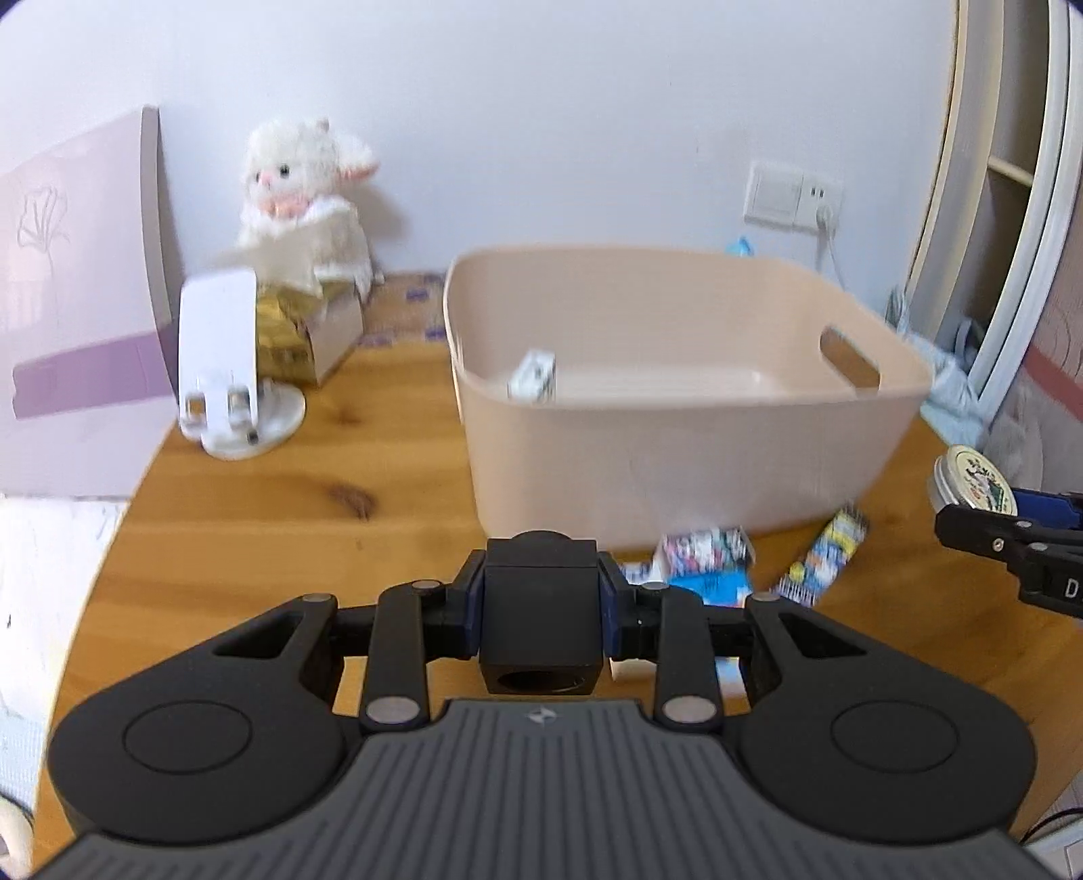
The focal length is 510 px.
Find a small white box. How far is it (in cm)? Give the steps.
Location: (533, 376)
Endpoints: (511, 375), (555, 377)
Apparent size = sqrt((555 - 511)^2 + (377 - 375)^2) = 44 px
Real size ≈ 2.7 cm
Distance = focal length * real size / apparent size = 510 * 2.7 / 44 = 31.3 cm
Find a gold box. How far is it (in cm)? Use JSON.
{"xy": [292, 332], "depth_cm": 37.4}
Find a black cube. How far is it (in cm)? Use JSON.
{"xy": [540, 610], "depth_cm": 12.1}
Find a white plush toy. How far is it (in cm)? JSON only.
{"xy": [305, 197], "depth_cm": 42.7}
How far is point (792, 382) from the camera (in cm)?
40.5
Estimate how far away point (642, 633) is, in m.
0.099
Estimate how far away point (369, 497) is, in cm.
31.1
